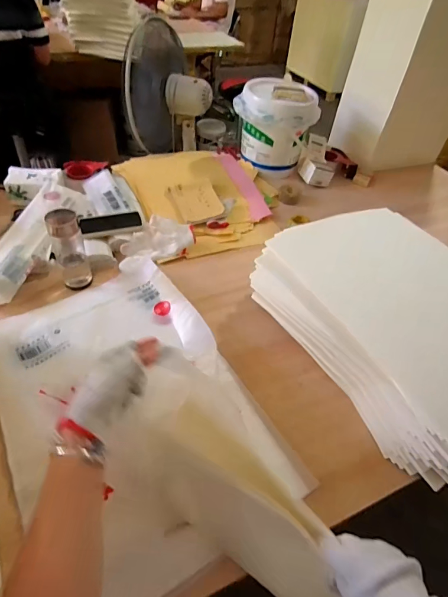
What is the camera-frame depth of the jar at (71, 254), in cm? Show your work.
Edges: (57, 209), (80, 290)
Real size across the view: about 19.3 cm
Size in the image = sqrt((80 - 57)^2 + (290 - 209)^2) = 84 px
Focal length: about 370 px
Distance = focal length * real size / size in the image = 370 * 19.3 / 84 = 85.0 cm
